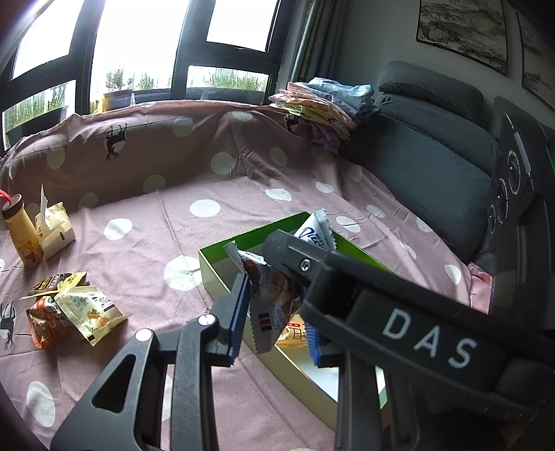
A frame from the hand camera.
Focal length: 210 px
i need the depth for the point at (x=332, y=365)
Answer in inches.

2.6

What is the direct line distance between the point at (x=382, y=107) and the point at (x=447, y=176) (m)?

0.469

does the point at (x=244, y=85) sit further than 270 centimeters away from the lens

No

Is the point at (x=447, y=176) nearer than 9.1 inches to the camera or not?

No

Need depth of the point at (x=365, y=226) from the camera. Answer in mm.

526

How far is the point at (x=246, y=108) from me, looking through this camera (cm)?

61.8

